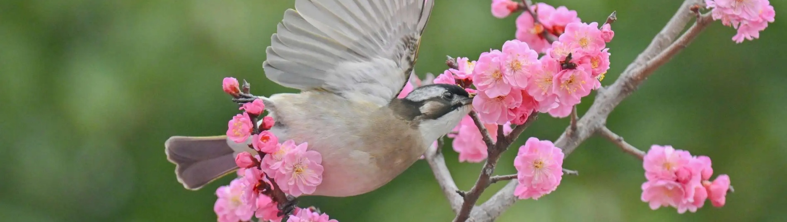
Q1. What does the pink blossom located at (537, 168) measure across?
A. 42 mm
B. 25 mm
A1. B.

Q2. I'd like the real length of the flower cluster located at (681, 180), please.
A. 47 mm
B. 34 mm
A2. A.

